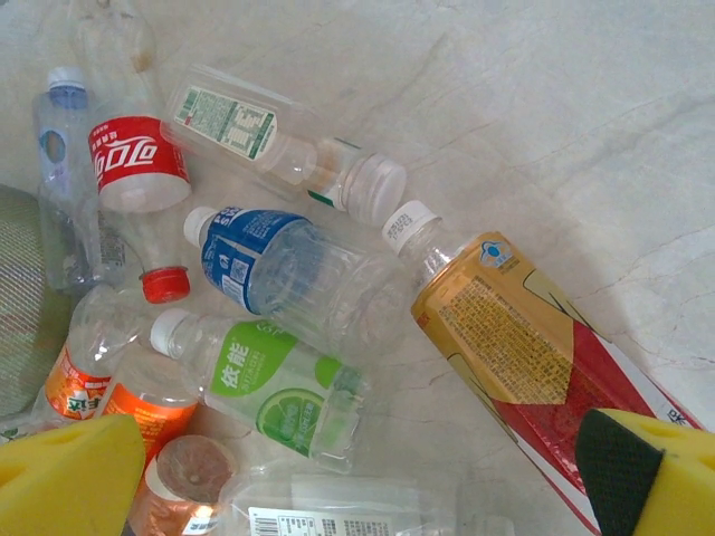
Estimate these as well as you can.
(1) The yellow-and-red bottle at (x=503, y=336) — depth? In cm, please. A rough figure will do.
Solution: Roughly 20cm.
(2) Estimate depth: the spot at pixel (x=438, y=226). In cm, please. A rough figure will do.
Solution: Roughly 24cm.
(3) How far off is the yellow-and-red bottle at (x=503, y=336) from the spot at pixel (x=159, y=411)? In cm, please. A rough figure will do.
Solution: Roughly 21cm.
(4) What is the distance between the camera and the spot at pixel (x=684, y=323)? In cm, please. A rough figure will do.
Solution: Roughly 23cm.
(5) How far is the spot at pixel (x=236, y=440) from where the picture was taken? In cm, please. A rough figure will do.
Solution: Roughly 31cm.
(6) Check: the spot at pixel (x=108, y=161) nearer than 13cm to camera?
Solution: Nope.
